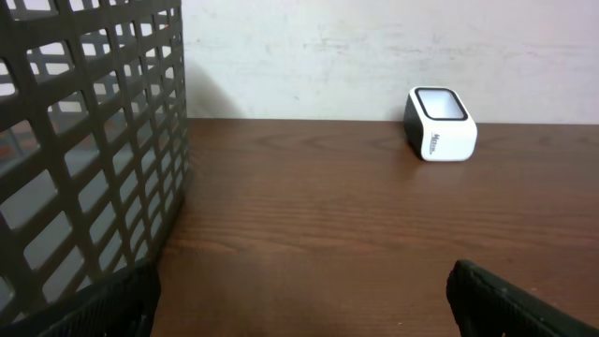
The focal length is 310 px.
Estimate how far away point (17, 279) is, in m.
0.12
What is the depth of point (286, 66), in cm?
56.1
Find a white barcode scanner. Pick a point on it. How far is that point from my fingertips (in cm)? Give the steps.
Where the fingertips would meet: pixel (298, 276), depth ≈ 9.5 cm
White barcode scanner: pixel (440, 126), depth ≈ 46.8 cm
Forward = object depth − fingertip depth = 46.8 − 9.5 = 37.3 cm
Right of the fingertips ≈ 21.5 cm
Down from the fingertips ≈ -9.9 cm
Distance = √(forward² + right² + down²) = √(37.3² + 21.5² + (-9.9)²) = 44.2 cm
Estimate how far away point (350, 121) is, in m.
0.62
